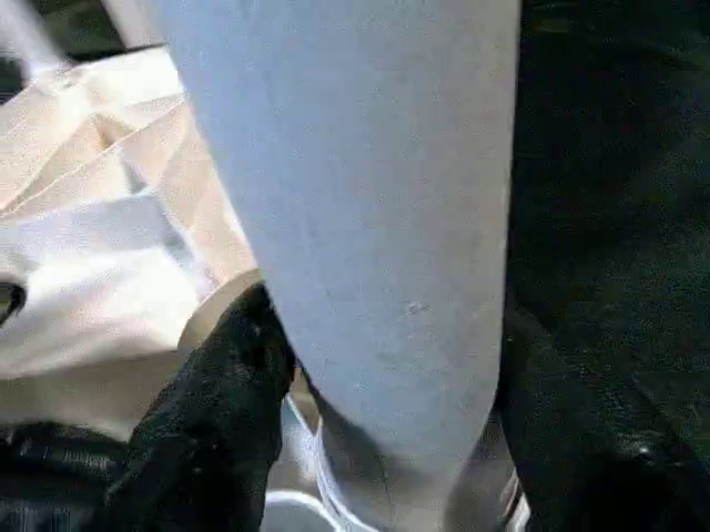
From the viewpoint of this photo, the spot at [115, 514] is 2.1 in away.
